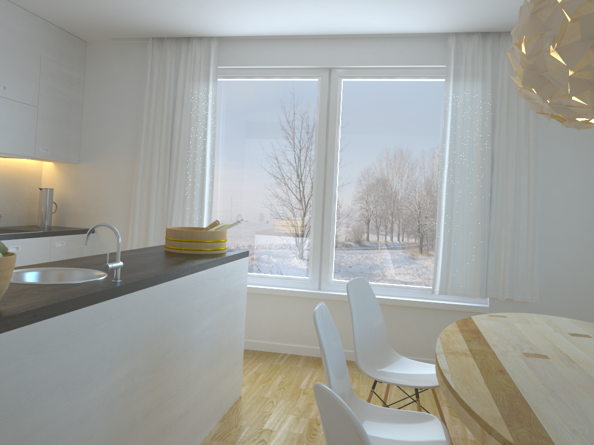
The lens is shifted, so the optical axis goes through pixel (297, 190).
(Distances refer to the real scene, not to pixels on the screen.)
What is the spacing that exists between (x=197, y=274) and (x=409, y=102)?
257 cm

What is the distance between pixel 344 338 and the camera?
4273 millimetres

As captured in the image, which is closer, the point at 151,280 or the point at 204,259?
the point at 151,280

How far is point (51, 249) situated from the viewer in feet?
13.7

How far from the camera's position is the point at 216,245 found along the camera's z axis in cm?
309

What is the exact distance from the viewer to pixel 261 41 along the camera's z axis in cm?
451

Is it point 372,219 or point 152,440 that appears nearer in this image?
point 152,440

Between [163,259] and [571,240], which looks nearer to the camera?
[163,259]

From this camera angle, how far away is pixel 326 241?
439 cm

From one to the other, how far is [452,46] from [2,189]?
156 inches

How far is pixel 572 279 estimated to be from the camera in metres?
3.95

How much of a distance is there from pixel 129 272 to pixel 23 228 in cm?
278

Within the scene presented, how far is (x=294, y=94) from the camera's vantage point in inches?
178

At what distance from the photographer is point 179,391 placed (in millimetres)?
2387

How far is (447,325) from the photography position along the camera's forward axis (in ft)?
13.5

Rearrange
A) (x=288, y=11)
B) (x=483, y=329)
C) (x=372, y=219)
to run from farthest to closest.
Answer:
(x=372, y=219) → (x=288, y=11) → (x=483, y=329)

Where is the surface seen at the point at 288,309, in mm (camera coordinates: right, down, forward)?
(-72, 1015, 4375)

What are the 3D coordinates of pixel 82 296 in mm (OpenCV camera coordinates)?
(-676, 336, 1615)

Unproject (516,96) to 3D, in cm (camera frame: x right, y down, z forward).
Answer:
(172, -73, 402)

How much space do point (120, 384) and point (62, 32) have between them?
3651 millimetres

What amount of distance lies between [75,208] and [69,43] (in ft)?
4.93

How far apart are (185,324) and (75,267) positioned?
0.56 metres

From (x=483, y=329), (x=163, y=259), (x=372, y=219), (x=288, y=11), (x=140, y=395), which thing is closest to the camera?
(x=140, y=395)
